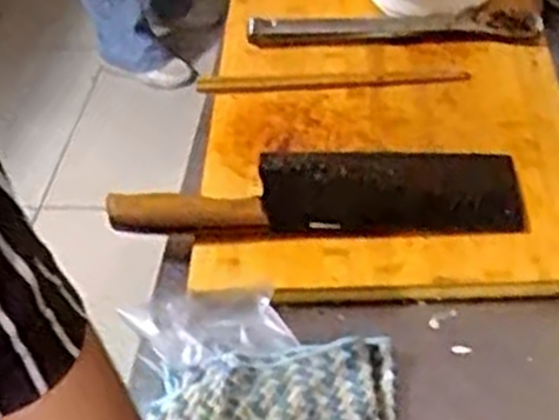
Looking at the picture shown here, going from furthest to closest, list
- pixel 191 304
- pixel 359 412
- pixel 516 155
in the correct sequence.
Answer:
pixel 516 155 → pixel 191 304 → pixel 359 412

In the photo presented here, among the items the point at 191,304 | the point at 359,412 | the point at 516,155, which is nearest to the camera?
the point at 359,412

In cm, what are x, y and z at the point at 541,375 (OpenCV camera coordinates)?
(18.7, 11.8, 65.8)

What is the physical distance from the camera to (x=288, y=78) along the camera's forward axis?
2.927 feet

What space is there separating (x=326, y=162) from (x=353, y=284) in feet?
0.402

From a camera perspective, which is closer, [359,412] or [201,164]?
[359,412]

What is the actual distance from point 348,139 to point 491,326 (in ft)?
0.719

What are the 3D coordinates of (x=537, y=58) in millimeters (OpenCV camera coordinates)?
(247, -146, 889)

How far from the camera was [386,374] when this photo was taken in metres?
0.644

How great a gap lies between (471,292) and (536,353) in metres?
0.066

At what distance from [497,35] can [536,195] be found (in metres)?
0.219

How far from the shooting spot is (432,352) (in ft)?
2.202

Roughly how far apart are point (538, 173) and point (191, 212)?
0.938 feet

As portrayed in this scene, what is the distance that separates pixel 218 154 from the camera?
0.832 m

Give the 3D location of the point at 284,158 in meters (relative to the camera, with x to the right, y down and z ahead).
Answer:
(0.005, -0.042, 0.778)

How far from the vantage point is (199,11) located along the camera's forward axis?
2.366 meters

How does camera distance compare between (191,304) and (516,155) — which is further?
(516,155)

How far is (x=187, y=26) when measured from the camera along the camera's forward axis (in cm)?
236.0

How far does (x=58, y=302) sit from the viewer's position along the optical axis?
0.335m

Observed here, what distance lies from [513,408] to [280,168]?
267 millimetres

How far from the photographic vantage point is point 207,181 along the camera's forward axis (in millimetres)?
816

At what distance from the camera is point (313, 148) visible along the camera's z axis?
81.2cm

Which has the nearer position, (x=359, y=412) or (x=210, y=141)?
(x=359, y=412)
